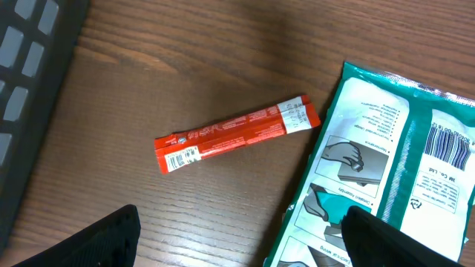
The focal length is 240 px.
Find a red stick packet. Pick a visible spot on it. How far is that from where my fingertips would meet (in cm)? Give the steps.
Where the fingertips would meet: pixel (236, 218), depth: about 9.5 cm
Red stick packet: pixel (183, 147), depth: about 22.5 cm
Forward = object depth - fingertip depth = 22.5 - 9.5 = 13.0 cm
Right of the fingertips: about -5.1 cm
Down from the fingertips: about -2.0 cm
Distance = sqrt(forward^2 + right^2 + down^2) = sqrt(13.0^2 + (-5.1)^2 + (-2.0)^2) = 14.1 cm
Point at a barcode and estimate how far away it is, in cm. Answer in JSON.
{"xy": [447, 147], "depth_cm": 20.2}
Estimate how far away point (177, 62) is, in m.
0.24
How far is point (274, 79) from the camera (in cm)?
24.2
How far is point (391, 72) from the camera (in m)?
0.25
